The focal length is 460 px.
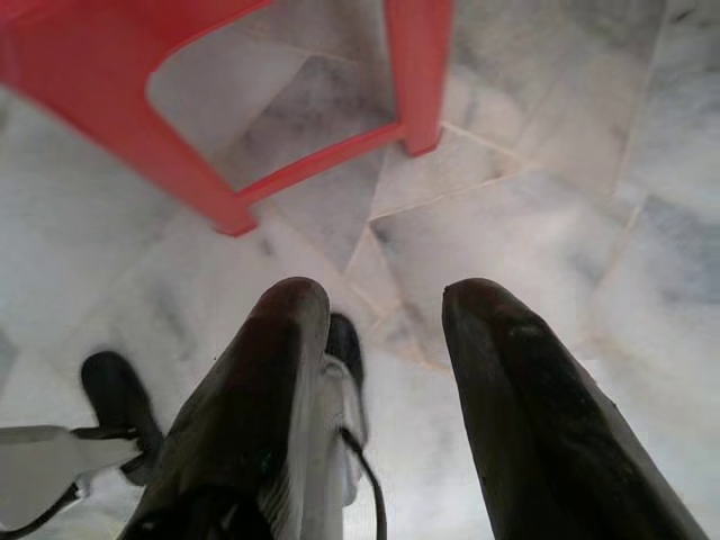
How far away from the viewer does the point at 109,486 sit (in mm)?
646

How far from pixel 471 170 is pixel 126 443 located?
1.886ft

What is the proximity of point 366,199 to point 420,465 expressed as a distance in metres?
0.377

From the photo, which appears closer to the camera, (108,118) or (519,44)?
(108,118)

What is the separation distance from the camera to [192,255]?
0.634 m

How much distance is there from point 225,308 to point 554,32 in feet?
1.939

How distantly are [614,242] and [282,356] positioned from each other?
0.660 m

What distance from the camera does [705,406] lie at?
619 mm

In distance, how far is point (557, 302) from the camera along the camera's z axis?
2.041 ft

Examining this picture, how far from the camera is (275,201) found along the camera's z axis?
2.065 ft

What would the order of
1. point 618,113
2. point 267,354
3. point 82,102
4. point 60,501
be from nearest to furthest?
point 267,354
point 82,102
point 60,501
point 618,113

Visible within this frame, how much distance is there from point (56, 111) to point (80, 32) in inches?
2.06

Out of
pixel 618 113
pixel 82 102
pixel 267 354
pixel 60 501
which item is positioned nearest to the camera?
pixel 267 354

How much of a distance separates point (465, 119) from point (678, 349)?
430 mm

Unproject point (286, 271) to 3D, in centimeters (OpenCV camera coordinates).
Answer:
(-10.2, 0.7, 63.2)

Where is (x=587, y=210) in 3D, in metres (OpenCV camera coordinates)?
(0.312, -0.077, 0.618)

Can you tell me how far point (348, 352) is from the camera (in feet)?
2.040

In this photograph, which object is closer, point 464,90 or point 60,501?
point 60,501

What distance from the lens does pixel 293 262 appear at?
0.632 m

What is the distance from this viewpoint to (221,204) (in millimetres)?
468

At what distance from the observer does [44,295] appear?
0.641 m

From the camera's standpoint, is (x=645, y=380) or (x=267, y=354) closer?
(x=267, y=354)

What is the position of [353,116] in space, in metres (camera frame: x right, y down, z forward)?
(-0.008, -0.207, 0.622)
